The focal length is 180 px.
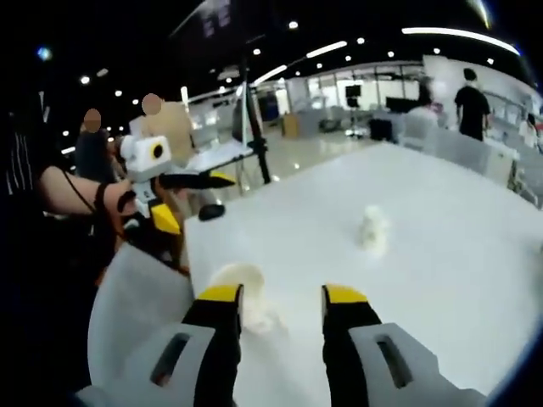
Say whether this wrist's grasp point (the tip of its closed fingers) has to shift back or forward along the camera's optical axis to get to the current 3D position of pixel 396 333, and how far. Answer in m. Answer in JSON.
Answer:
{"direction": "back", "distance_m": 0.077}

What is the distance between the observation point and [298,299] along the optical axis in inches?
11.01

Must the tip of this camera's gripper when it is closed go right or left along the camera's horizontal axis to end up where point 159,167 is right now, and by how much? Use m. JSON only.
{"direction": "left", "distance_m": 0.212}

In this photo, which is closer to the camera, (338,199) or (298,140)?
(338,199)

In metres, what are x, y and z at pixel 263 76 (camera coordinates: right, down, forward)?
(-0.583, -4.334, 4.872)

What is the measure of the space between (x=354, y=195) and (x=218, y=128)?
19.879 feet

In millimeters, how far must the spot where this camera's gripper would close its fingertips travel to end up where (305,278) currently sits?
209

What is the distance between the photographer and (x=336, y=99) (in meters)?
5.051

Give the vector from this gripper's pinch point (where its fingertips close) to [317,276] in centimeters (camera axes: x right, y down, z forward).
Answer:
(5.8, 7.7, 18.6)

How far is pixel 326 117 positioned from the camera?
5.291 meters

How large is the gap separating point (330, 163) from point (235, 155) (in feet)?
1.467

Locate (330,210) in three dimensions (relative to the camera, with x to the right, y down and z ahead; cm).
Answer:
(13.8, 1.3, 48.9)

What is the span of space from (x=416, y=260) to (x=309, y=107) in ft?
20.098

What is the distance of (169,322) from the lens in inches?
8.62

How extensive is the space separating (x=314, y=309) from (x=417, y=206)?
1.375ft

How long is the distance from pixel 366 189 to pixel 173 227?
560mm

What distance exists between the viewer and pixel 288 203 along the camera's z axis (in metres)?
0.566

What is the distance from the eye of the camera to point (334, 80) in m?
4.708

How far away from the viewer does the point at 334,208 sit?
0.497m

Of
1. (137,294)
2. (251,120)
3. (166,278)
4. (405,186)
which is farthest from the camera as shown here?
(251,120)

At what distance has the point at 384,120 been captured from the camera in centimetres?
350.8

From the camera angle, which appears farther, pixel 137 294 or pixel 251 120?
pixel 251 120

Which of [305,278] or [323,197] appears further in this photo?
[323,197]

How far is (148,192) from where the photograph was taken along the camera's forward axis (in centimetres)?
20.6

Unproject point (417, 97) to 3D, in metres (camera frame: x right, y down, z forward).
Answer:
(4.092, -3.237, 3.444)

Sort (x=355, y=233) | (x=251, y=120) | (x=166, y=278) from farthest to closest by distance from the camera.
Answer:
(x=251, y=120) > (x=355, y=233) > (x=166, y=278)

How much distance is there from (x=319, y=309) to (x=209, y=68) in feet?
17.793
